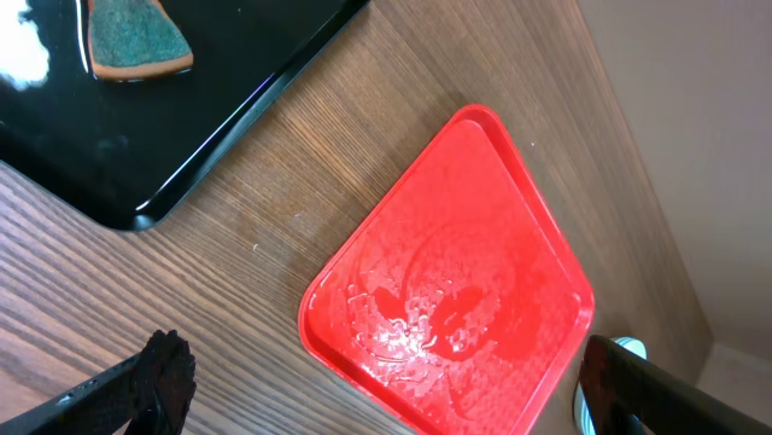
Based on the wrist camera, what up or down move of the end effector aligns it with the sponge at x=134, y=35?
Up by 0.068 metres.
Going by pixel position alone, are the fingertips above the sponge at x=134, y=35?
No.
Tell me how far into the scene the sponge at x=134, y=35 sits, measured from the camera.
0.225 metres.
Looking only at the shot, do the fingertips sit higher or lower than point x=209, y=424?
Higher.
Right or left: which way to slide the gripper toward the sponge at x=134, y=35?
Left.
